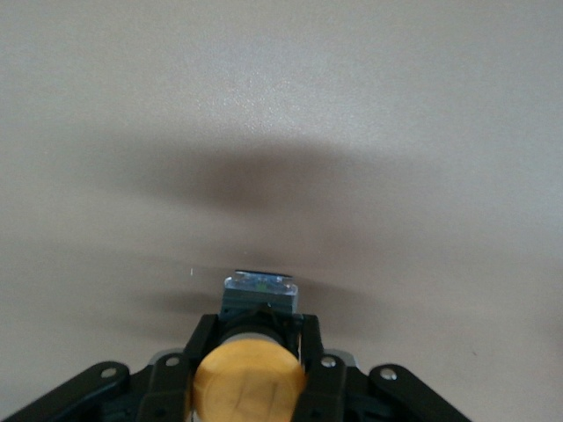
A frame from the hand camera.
Euclidean the yellow button @ (248,382)–point (370,86) = 0.144 m
the yellow button @ (248,382) depth from viewpoint = 0.107 m
point (381,339) depth from viewpoint = 0.198 m
